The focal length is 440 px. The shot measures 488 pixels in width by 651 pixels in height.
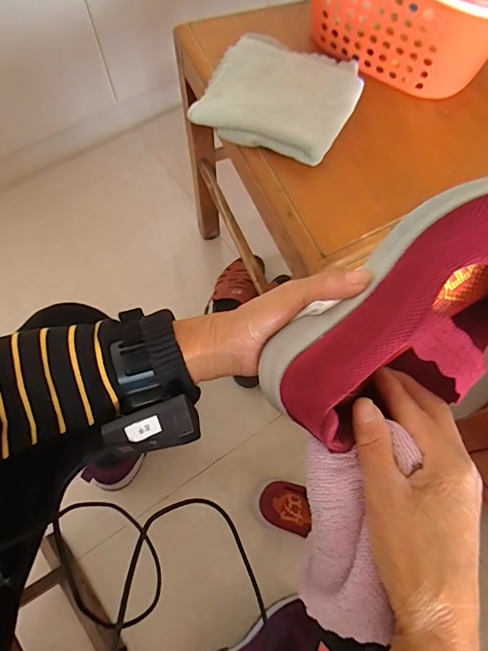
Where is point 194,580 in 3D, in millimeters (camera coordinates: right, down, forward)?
(-85, 436, 748)

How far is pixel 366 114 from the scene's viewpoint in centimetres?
48.5

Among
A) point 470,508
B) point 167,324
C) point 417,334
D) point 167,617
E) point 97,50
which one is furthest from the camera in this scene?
point 97,50

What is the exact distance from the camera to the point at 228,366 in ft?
1.11

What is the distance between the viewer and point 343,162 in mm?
468

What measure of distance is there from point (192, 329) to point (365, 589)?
20.1 cm

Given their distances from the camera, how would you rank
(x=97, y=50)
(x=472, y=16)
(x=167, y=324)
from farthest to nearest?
(x=97, y=50)
(x=472, y=16)
(x=167, y=324)

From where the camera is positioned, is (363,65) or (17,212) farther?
(17,212)

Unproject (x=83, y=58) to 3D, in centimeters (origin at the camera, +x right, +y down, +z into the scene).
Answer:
(-30.4, -50.5, 82.9)

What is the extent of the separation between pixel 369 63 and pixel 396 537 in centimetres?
49.3

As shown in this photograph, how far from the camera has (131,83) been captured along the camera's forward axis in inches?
35.85

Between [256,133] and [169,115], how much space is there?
27.17 inches

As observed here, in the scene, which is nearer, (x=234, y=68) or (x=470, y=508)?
(x=470, y=508)

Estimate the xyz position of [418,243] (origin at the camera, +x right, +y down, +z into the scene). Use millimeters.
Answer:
(114, -53, 286)

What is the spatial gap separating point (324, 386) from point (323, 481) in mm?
56

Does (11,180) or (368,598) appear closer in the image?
(368,598)

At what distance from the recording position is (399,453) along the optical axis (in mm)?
244

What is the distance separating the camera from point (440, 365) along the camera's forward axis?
0.852 feet

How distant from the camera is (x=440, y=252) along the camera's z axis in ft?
0.90

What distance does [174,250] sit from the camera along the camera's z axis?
0.96 metres

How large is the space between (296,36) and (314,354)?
48.1 cm

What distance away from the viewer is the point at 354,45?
19.32 inches

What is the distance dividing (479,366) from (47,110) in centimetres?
91.5
